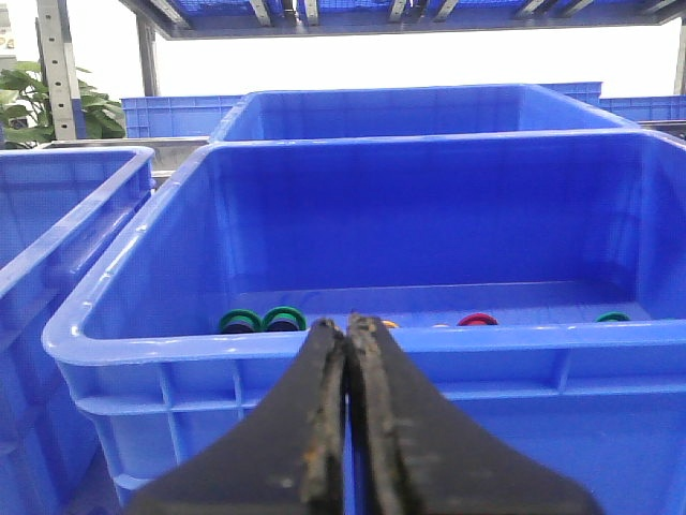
Distance from the surface at (619,99) to the surface at (143,278) in cm? Number only.
198.1
How far into the scene is the surface at (143,278), counting from the camera in cm? Number only.
30.2
Out of the surface at (619,99) and the surface at (51,91), which one is the farther away?
surface at (619,99)
Could you estimate how far the surface at (45,285) is from the camera in cm? Number only.
29.7
Which has the lower depth value, the surface at (423,324) or the surface at (417,89)?
surface at (423,324)
Kindly provide the distance between the surface at (51,91) and the surface at (423,324). In cm, please. Number only.
119.4
